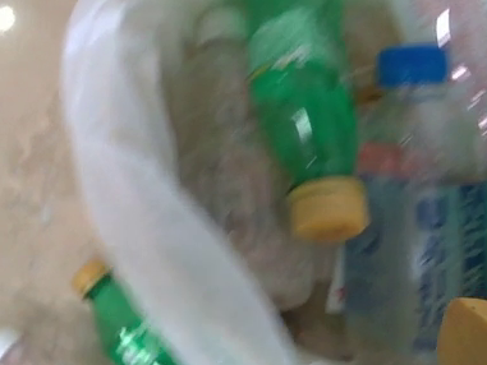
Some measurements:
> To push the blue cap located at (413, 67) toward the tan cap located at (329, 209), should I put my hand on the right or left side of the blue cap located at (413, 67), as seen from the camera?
right
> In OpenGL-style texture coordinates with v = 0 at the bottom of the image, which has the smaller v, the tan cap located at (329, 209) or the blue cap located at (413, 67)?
the tan cap
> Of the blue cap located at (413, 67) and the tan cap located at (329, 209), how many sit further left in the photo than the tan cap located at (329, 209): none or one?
none
